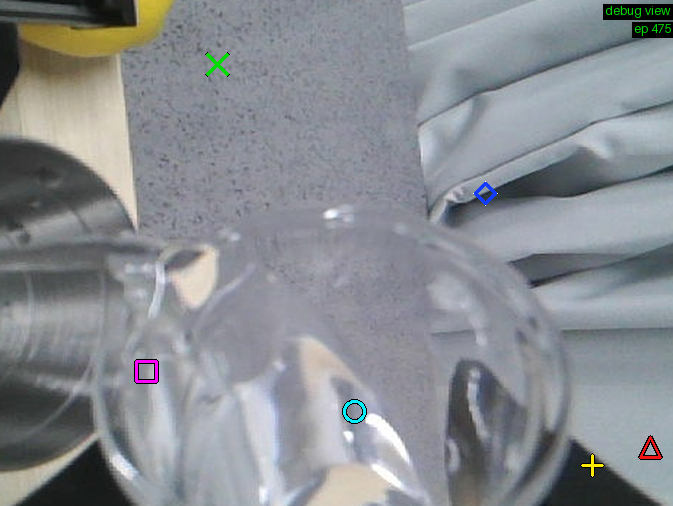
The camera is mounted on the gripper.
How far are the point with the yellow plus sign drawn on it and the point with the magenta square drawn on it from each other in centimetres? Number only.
5.4
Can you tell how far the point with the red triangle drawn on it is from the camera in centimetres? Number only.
52.1
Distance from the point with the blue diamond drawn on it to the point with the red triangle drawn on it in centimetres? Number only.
21.6
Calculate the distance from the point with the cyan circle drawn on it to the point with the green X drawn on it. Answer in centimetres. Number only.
29.3
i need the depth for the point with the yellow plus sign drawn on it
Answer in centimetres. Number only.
8.4
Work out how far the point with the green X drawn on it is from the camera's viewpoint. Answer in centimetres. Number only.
36.3
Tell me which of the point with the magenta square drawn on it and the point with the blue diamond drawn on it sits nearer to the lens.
point with the magenta square drawn on it
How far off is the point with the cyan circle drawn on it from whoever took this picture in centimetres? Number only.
10.3
